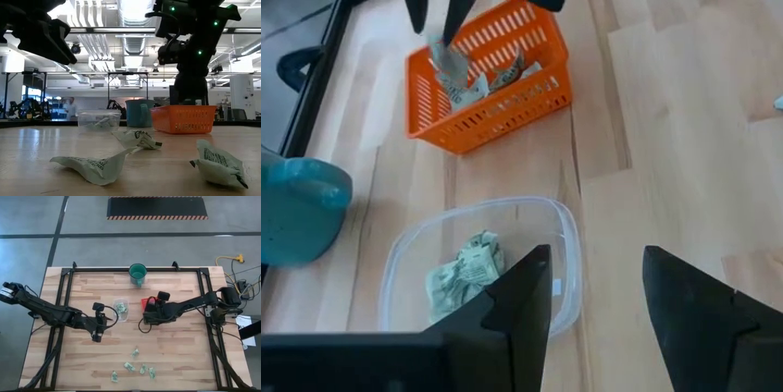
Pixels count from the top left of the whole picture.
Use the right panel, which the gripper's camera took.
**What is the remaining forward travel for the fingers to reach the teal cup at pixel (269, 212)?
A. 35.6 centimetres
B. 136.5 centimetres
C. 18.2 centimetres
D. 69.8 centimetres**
C

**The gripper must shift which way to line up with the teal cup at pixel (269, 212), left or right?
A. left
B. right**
A

